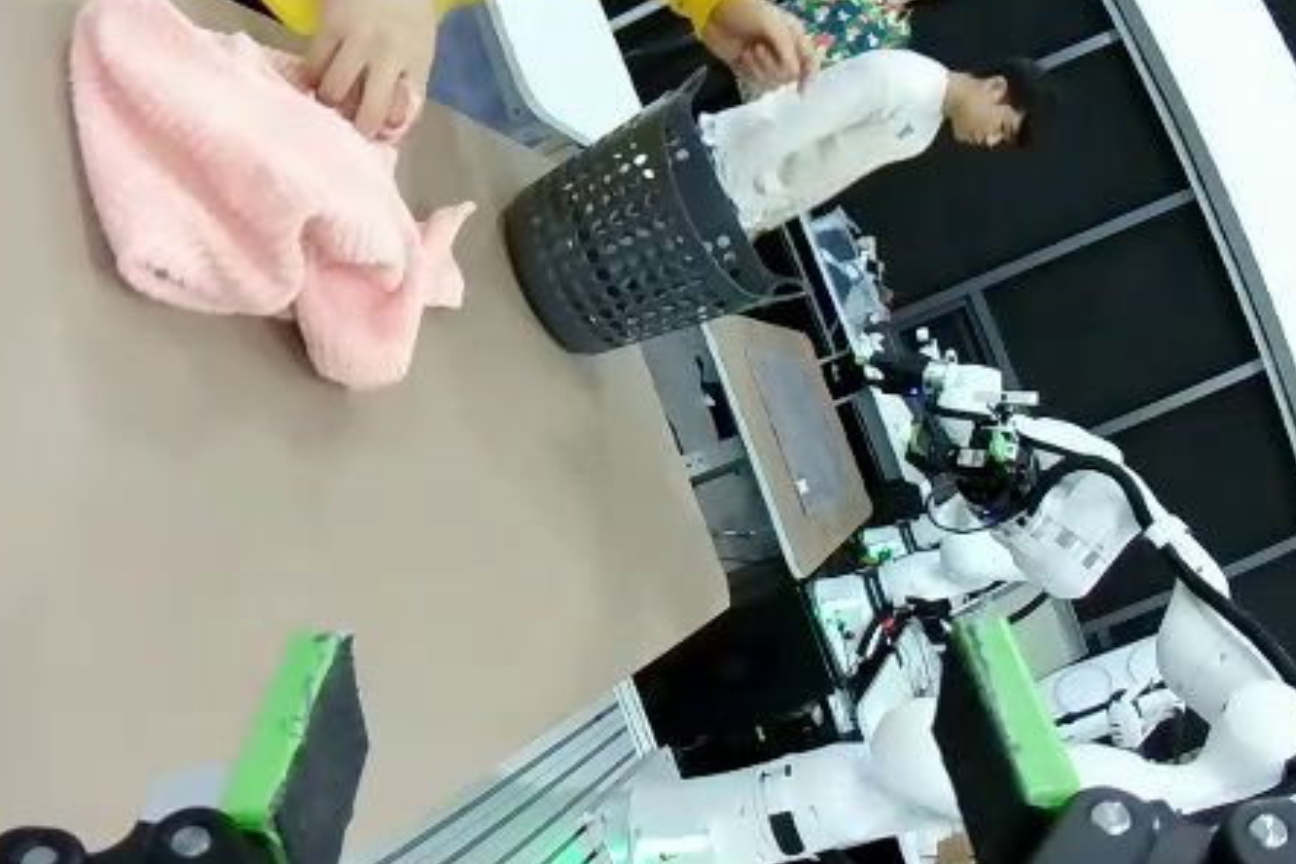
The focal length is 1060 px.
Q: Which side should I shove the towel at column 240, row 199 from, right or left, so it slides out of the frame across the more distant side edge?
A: Left
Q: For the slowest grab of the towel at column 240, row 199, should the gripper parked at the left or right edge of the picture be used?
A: Right
